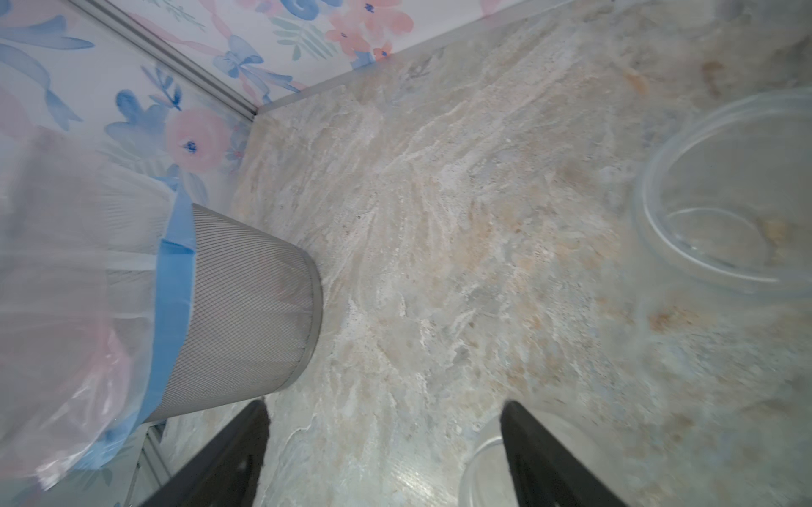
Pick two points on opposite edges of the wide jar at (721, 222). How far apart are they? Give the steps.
Physical size ≈ 7.8 cm
Endpoints: (721, 107), (721, 287)
Size in pixels = 287 - 107 = 180 px
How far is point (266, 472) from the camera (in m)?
0.391
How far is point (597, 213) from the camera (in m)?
0.235
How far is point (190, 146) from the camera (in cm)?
64.2
